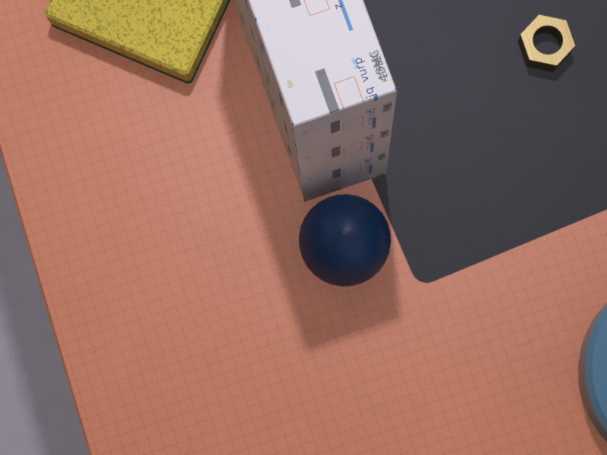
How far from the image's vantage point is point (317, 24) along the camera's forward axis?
77.4 centimetres

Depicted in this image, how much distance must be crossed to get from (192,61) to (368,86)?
0.758ft

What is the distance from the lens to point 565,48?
0.97m

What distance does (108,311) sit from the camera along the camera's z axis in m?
0.96

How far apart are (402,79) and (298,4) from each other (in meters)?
0.22

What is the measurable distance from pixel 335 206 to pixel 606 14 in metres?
0.24

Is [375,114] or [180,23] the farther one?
[180,23]

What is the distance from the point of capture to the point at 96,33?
3.189 feet

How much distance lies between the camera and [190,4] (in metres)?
0.97

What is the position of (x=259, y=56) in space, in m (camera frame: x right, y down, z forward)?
(-0.027, -0.105, 0.889)

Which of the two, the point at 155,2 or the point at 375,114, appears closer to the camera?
the point at 375,114

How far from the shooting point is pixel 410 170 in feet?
3.20

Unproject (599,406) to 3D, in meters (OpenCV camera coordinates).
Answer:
(0.186, 0.112, 0.910)

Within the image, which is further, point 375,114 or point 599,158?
point 599,158

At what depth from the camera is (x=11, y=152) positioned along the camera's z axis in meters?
0.99

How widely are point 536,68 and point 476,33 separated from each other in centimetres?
4.7

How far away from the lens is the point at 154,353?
959 millimetres
